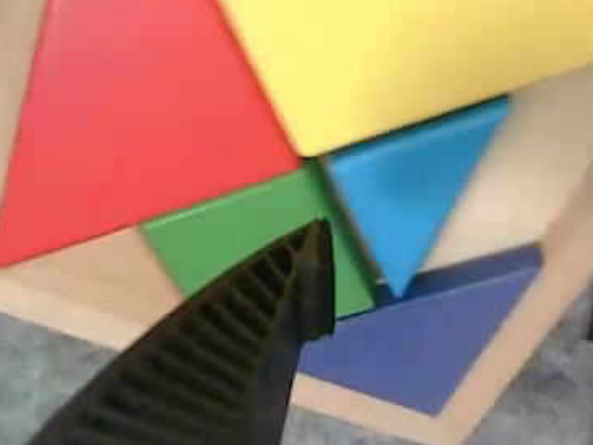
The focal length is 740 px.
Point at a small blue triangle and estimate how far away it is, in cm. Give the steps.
Pixel: (399, 179)
Opposite edges: (359, 144), (455, 198)
Size in pixels = √((455 − 359)² + (198 − 144)²) = 110 px
Actual size ≈ 2.1 cm
Distance from the camera = focal length × actual size / size in pixels = 740 × 2.1 / 110 = 14.1 cm
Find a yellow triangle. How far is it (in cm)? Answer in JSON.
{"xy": [381, 13], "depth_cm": 12.0}
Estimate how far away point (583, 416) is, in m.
0.180
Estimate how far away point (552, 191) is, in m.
0.146
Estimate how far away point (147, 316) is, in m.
0.155
